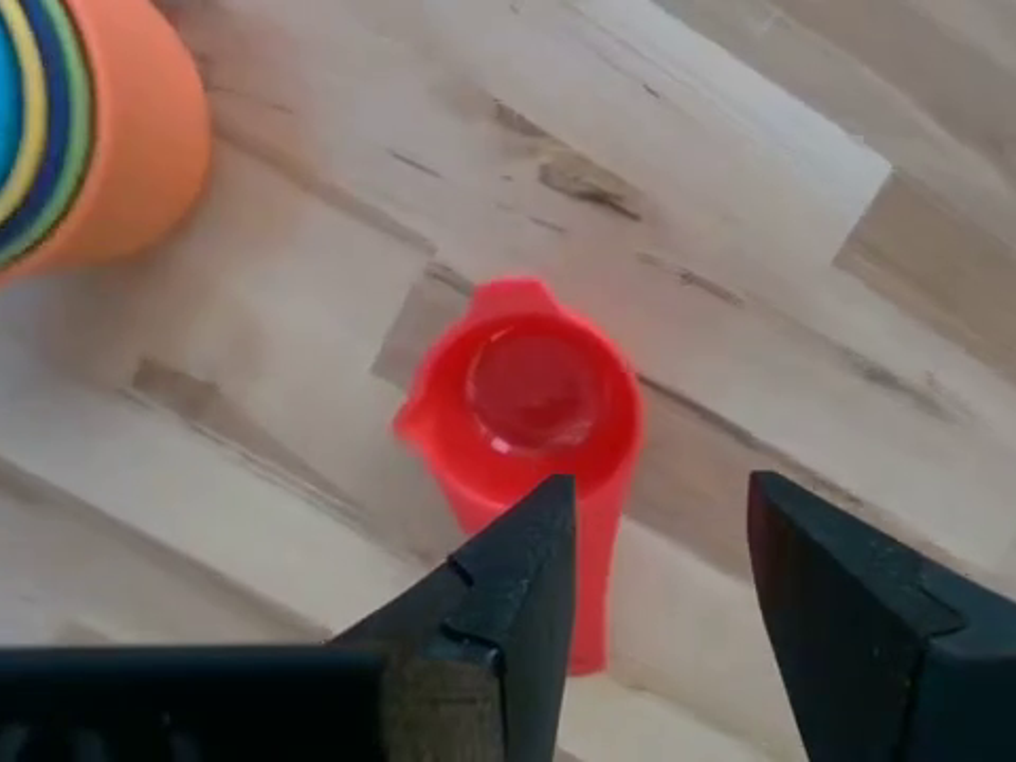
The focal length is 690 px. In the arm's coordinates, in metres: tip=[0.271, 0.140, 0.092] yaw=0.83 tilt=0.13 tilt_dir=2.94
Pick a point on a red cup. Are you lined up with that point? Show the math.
Red cup: at (530, 405)
Going straight down, the gripper lands at: (663, 360)
Error right in the picture ≈ -0.040 m
Error up in the picture ≈ -0.013 m
Picture right, in the arm's axes = (cos(yaw), sin(yaw)) = (cos(0.83), sin(0.83)) = (0.675, 0.738)
Picture up, in the arm's axes = (-sin(yaw), cos(yaw)) = (-0.738, 0.675)
Move = error right × picture right + error up × picture up = -0.040 × (0.675, 0.738) + (-0.013) × (-0.738, 0.675) = (-0.017, -0.038) m
New position = tip + move = (0.271, 0.140) + (-0.017, -0.038) = (0.254, 0.102) m
Length of the move = √((-0.017)² + (-0.038)²) = 0.042 m
Lined up (within 0.02 m)? 0.042 ≥ 0.02, so no
